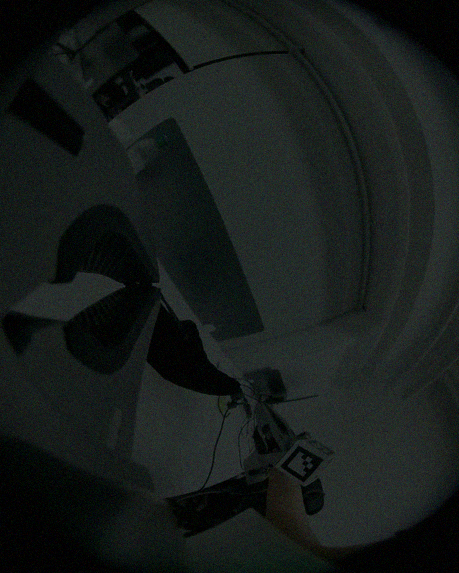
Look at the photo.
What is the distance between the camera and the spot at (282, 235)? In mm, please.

Around 615 millimeters

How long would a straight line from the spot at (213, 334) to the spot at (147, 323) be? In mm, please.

Around 549 millimeters

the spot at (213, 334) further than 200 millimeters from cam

Yes

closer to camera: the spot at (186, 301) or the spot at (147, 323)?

The spot at (147, 323)

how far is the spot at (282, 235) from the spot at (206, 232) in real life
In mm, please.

Around 422 millimeters

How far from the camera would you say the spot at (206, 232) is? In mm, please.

Around 372 millimeters

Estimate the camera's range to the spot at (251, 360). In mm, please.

Around 914 millimeters

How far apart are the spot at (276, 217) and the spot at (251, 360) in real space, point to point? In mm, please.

Around 927 millimeters

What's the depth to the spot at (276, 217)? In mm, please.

Around 576 millimeters

